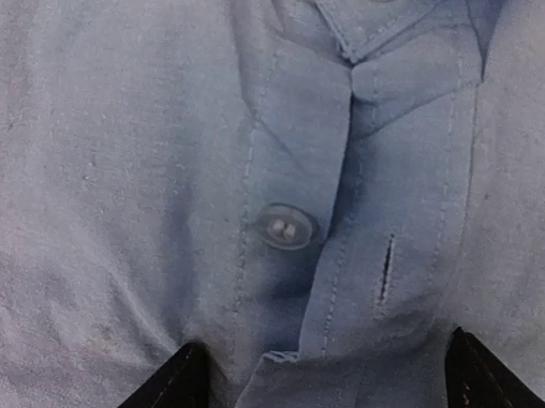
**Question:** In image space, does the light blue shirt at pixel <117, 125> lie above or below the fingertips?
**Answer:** above

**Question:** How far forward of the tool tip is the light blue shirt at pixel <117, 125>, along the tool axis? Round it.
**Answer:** approx. 0.03m

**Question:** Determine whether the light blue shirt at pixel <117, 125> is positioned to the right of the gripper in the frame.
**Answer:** no

